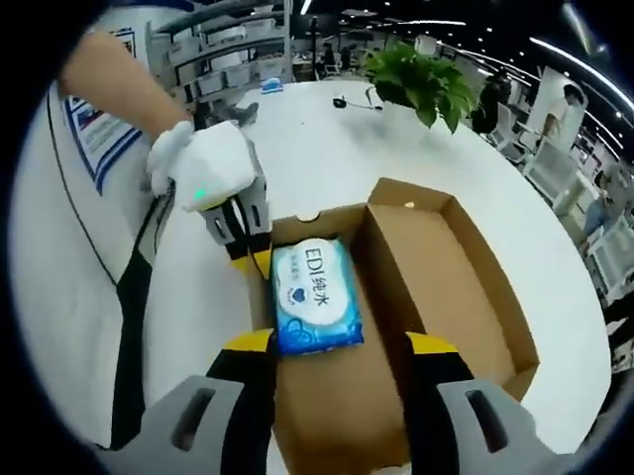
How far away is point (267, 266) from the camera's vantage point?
0.799 ft

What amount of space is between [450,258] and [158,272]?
49.2cm

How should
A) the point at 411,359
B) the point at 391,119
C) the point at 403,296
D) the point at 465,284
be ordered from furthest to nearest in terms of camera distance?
1. the point at 391,119
2. the point at 465,284
3. the point at 403,296
4. the point at 411,359

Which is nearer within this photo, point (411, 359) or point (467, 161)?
point (411, 359)

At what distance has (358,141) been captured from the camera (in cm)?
56.1

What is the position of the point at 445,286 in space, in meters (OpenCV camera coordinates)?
(0.131, 0.052, 0.214)

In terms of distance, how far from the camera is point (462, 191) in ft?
1.440

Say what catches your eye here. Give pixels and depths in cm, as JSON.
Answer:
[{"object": "table", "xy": [327, 148], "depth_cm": 52.5}, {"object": "green plant", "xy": [421, 84], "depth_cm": 38.0}, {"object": "pack", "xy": [315, 295], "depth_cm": 21.7}, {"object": "whole open box", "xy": [436, 287], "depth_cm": 20.7}]

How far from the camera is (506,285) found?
204 millimetres

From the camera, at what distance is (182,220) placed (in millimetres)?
368

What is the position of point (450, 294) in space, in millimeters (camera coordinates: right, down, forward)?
(136, 61, 209)

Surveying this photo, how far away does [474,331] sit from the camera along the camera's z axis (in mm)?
185

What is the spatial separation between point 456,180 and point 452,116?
18.6 cm

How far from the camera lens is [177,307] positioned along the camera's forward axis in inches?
10.10

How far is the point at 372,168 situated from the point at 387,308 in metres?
0.348

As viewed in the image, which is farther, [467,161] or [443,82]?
[467,161]

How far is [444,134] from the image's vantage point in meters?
0.670

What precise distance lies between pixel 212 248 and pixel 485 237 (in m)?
0.534
